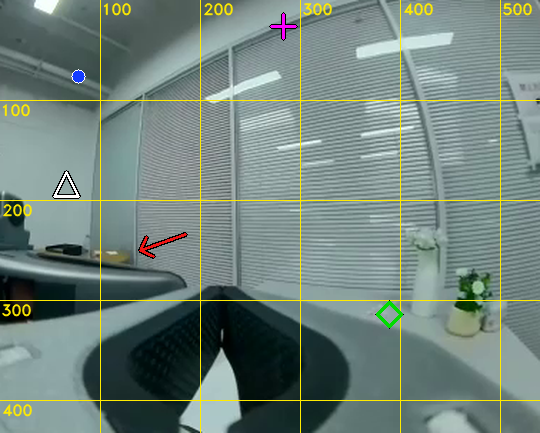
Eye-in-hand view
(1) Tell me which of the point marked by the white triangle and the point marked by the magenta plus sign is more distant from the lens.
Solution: the point marked by the white triangle
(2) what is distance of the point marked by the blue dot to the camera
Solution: 162.3 centimeters
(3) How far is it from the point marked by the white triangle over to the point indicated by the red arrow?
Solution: 147.9 centimeters
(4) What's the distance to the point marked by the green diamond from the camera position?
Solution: 77.2 centimeters
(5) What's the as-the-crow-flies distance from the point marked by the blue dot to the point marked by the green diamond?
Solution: 353.1 centimeters
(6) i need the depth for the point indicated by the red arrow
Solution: 173.4 centimeters
